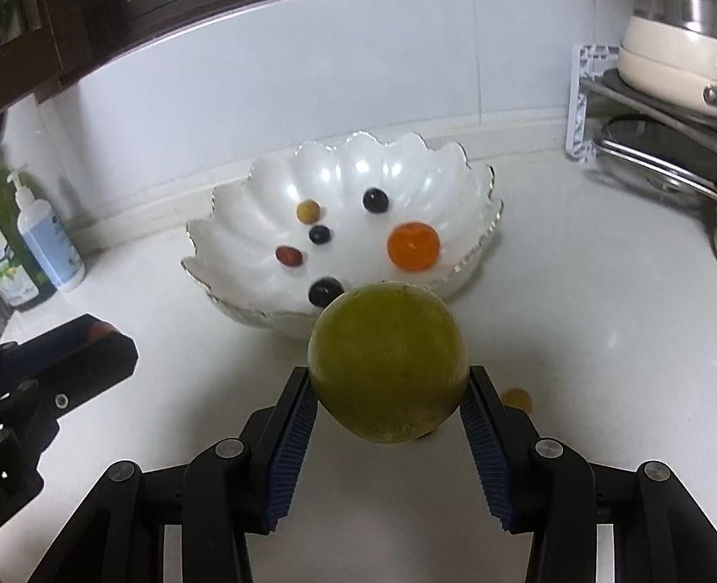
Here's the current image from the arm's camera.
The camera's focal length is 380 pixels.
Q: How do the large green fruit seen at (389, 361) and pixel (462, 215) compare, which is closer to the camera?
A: The large green fruit seen at (389, 361).
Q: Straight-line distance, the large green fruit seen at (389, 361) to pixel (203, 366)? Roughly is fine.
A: About 25 cm.
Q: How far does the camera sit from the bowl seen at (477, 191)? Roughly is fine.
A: About 32 cm.
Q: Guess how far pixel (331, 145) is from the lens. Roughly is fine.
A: About 46 cm.
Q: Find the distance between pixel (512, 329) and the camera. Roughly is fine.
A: About 28 cm.
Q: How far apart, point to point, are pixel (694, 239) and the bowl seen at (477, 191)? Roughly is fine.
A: About 27 cm.
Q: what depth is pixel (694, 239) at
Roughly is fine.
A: About 30 cm.
